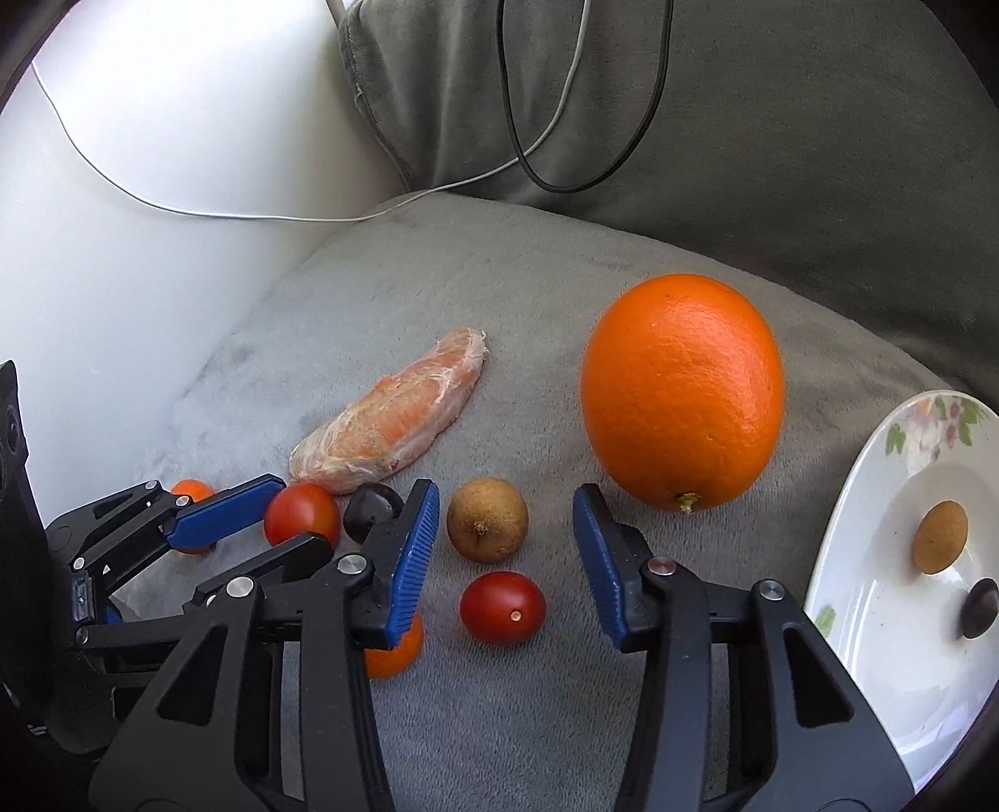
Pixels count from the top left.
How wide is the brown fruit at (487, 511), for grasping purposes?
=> roughly 2.5 centimetres
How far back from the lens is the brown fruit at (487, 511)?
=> roughly 10.9 centimetres
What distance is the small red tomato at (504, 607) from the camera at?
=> roughly 9.4 centimetres
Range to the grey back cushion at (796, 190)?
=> roughly 12.7 centimetres
